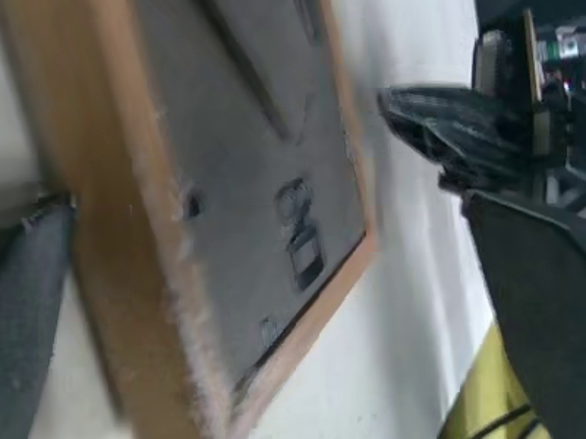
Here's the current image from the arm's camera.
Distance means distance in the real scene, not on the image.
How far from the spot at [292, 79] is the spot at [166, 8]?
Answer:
56mm
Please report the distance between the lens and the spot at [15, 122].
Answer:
96mm
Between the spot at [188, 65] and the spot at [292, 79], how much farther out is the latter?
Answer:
46mm
